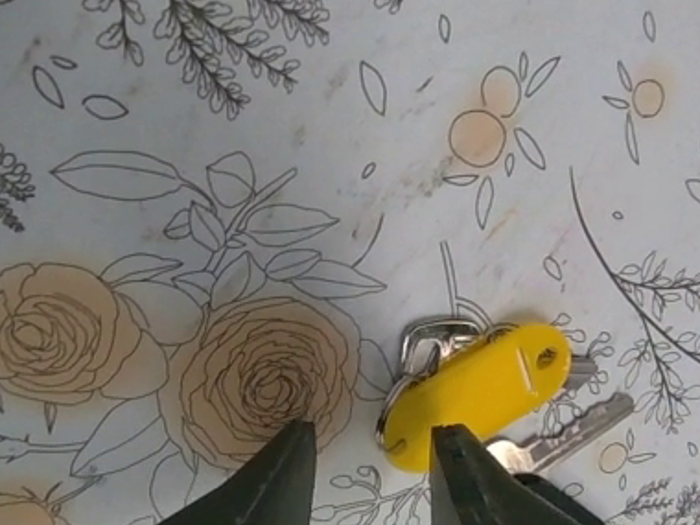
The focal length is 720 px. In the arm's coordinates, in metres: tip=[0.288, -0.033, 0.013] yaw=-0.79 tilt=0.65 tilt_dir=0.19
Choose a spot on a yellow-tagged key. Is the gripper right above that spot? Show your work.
Yellow-tagged key: at (476, 393)
Spot straight below the gripper: (357, 428)
Gap right in the picture ≈ 0.025 m
Gap up in the picture ≈ 0.006 m
Picture right, in the arm's axes = (cos(yaw), sin(yaw)) = (cos(-0.79), sin(-0.79)) = (0.704, -0.710)
Picture up, in the arm's axes = (-sin(yaw), cos(yaw)) = (0.710, 0.704)
Move = gap right * picture right + gap up * picture up = 0.025 * (0.704, -0.710) + 0.006 * (0.710, 0.704) = (0.022, -0.014) m
Goal = tip + move = (0.288, -0.033) + (0.022, -0.014) = (0.310, -0.047) m
Distance to move = sqrt(0.022^2 + (-0.014)^2) = 0.026 m
Lined up (within 0.02 m)? 0.026 >= 0.02, so no
